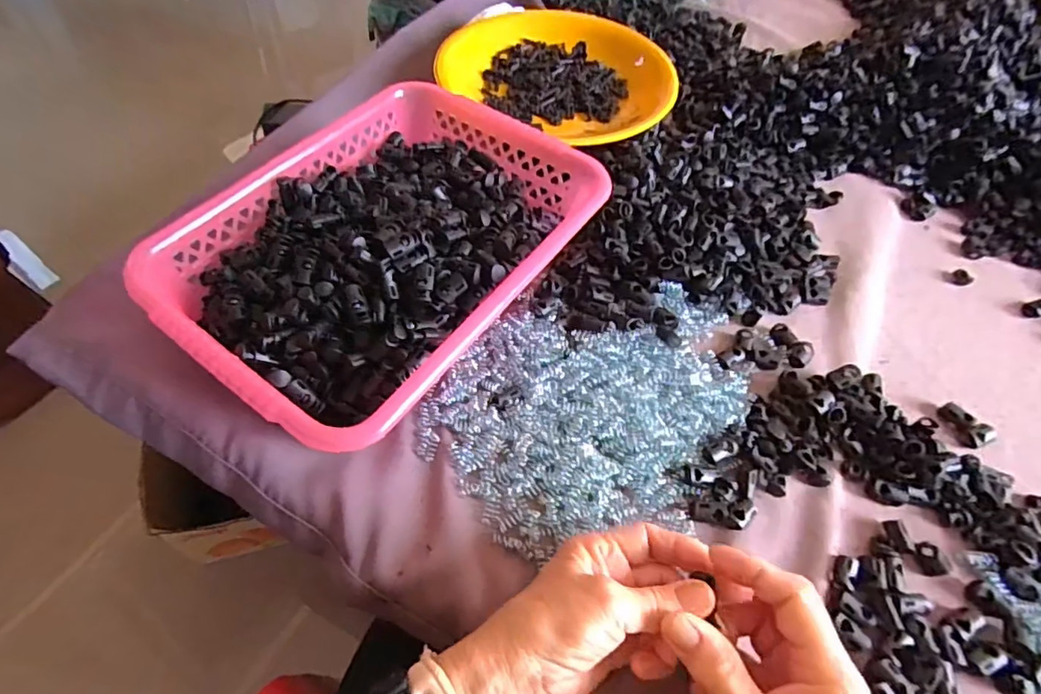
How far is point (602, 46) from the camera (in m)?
0.579
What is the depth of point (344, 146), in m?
0.366
